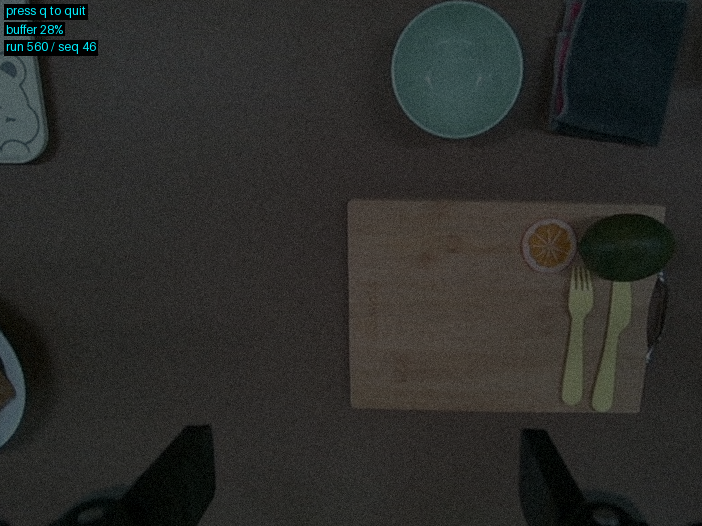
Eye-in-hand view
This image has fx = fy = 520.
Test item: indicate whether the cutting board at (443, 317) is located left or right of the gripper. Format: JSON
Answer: {"value": "right"}
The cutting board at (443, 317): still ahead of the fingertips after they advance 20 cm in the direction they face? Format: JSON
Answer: {"value": true}
